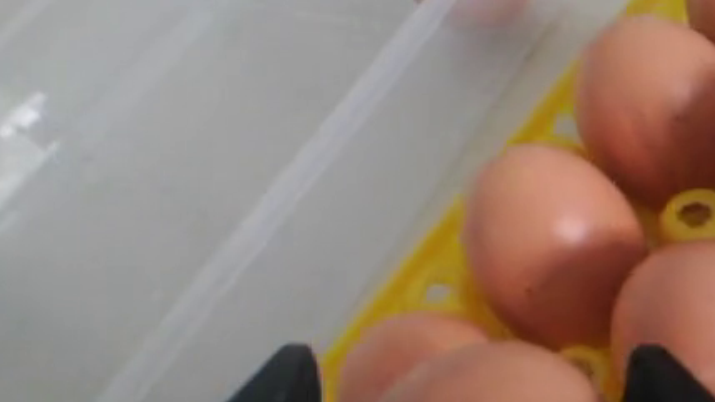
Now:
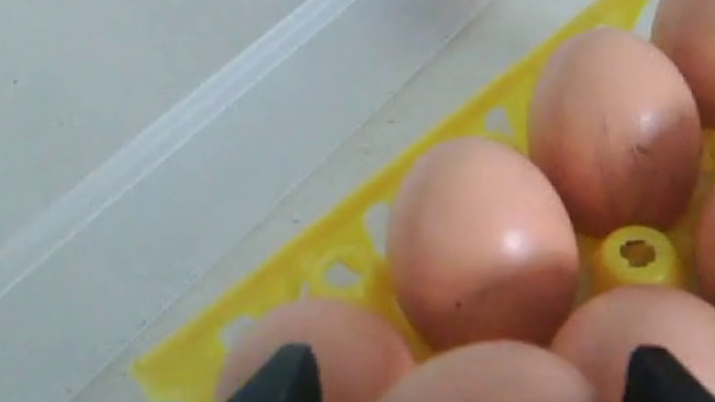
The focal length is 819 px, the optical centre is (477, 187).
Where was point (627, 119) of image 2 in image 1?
[659, 95]
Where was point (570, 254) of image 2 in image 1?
[628, 228]
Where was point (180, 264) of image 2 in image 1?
[322, 313]
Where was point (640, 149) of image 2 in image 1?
[677, 119]
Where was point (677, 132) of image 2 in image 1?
[712, 95]
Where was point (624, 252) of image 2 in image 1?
[681, 216]
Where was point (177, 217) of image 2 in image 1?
[308, 273]
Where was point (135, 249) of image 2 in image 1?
[279, 306]
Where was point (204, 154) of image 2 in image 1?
[317, 213]
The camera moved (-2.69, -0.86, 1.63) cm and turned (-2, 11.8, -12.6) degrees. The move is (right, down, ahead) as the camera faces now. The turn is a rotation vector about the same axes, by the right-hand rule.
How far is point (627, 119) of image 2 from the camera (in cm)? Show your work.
Match in image 1: (659, 95)
Lens distortion: small
Corrected for the turn = (659, 95) rotated by (2, -11.8, 12.6) degrees = (507, 92)
Disparity in x = 507 − 627 = -120 px
Pixels from centre = 507 − 477 = 30 px
Depth = (focal length × move right − pixels from centre × move ahead) ÷ disparity = (819 × (-2.69) − 30 × 1.63) ÷ (-120) = (-2203.11 − 48.9) ÷ (-120) = -2252.01 ÷ (-120) = 18.8 cm
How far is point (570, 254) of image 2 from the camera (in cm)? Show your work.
Match in image 1: (628, 228)
Lens distortion: small
Corrected for the turn = (628, 228) rotated by (2, -11.8, 12.6) degrees = (450, 212)
Disparity in x = 450 − 570 = -120 px
Pixels from centre = 450 − 477 = -27 px
Depth = (focal length × move right − pixels from centre × move ahead) ÷ disparity = (819 × (-2.69) − (-27) × 1.63) ÷ (-120) = (-2203.11 − (-44.01)) ÷ (-120) = -2159.1 ÷ (-120) = 18.0 cm
